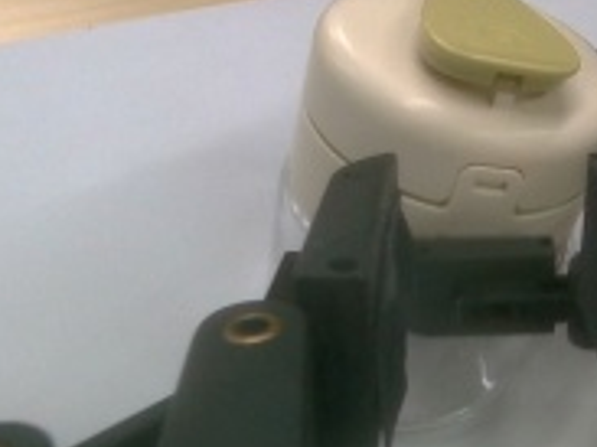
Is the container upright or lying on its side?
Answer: The container is standing upright.
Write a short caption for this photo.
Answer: Dark gripper beside a clear container
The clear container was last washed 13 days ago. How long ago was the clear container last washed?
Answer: 13 days ago
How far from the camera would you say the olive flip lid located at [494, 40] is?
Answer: Roughly 14 centimetres.
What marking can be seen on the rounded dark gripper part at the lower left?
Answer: A brass-coloured ring around a hole
